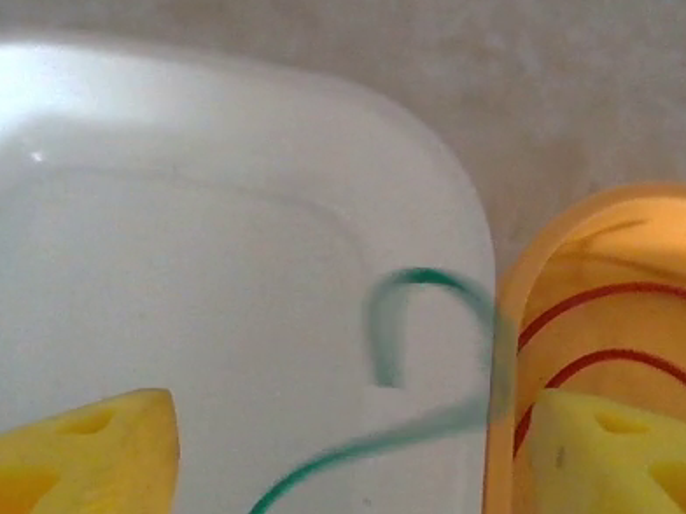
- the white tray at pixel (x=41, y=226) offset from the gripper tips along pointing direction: 0.116m
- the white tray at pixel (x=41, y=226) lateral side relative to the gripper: left
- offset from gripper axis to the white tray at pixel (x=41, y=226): left by 0.096m, down by 0.038m
